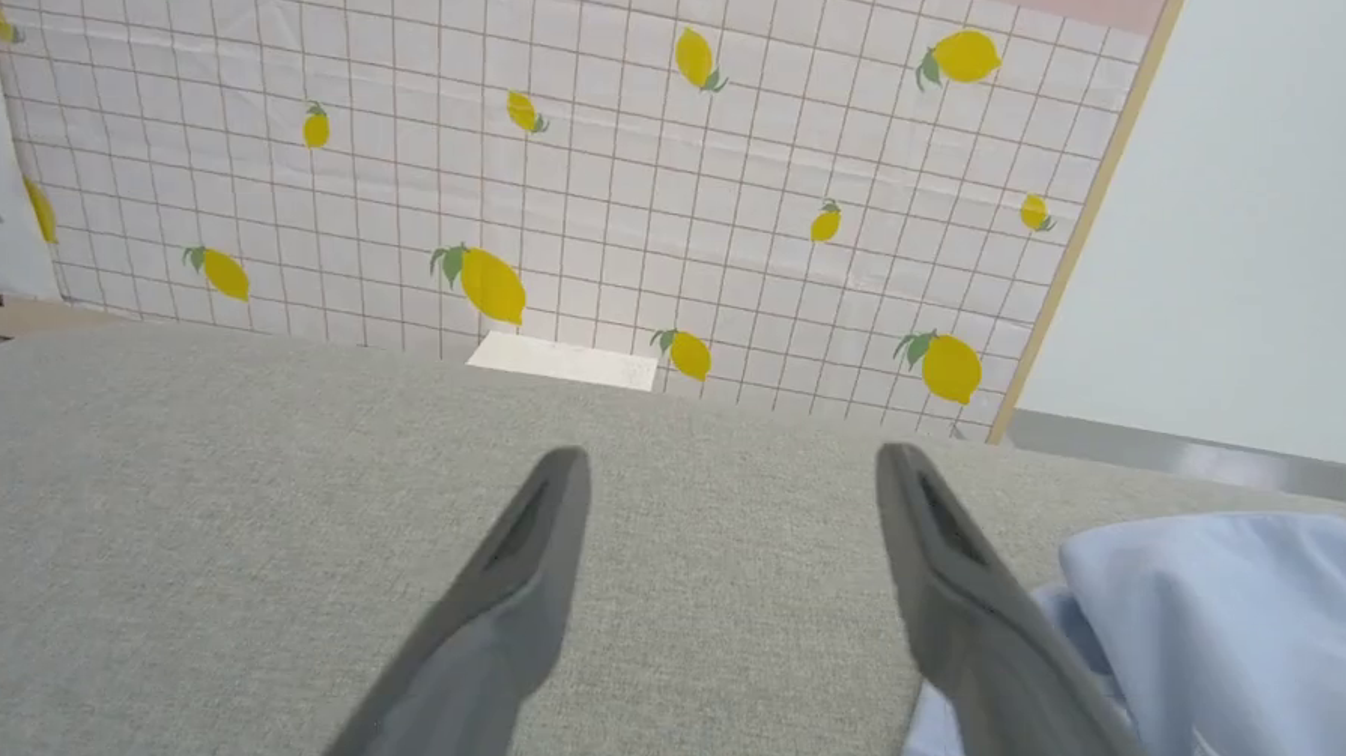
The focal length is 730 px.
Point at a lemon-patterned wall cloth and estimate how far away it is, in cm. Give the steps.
Location: (408, 127)
Opposite edges: (1, 58), (1072, 222)
Size in the image = sqrt((1072 - 1)^2 + (222 - 58)^2) = 1083 px
Real size ≈ 123.8 cm
Distance from the camera = focal length * real size / size in the image = 730 * 123.8 / 1083 = 83.4 cm
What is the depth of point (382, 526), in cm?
28.3
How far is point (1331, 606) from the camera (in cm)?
25.2
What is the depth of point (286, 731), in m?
0.205
